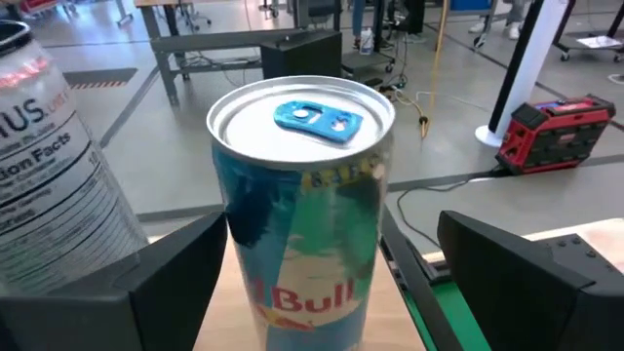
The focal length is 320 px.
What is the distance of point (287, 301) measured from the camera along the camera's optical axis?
109 mm

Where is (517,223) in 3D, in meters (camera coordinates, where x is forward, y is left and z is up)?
(1.574, -1.048, -0.247)

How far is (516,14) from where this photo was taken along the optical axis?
3.66 m

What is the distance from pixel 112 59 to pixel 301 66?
8.774ft

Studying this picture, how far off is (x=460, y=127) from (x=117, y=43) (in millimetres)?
4226

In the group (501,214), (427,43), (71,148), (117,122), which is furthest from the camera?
(427,43)

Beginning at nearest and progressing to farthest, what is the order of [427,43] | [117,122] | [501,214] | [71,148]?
[71,148] → [501,214] → [117,122] → [427,43]

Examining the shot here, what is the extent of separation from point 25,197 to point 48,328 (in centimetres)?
7.0

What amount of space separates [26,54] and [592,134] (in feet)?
7.77

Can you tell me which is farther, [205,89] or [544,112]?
[205,89]

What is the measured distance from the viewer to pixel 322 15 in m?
2.69

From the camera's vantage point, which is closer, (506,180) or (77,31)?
(506,180)

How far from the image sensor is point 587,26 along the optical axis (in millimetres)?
3569

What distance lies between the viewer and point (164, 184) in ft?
6.27

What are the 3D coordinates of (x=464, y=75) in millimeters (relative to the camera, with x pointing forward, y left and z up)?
(3140, -1560, 991)

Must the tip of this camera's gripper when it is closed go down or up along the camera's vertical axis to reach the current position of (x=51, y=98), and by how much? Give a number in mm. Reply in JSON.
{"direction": "up", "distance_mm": 41}

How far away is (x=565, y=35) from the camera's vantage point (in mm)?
3421

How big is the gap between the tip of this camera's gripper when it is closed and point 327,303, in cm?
2.7

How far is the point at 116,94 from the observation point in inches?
117.78

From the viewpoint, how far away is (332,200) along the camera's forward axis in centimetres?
8.7

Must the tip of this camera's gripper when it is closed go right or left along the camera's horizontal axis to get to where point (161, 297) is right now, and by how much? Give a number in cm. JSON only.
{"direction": "left", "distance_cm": 4.2}

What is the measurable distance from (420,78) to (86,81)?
3.41m

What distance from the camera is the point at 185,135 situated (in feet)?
7.76

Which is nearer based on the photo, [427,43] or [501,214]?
[501,214]

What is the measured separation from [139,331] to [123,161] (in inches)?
94.06

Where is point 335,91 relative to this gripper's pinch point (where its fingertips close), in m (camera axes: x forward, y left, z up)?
(0.002, 0.001, 0.048)

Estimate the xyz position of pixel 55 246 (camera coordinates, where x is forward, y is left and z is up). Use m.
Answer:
(0.101, 0.082, -0.023)
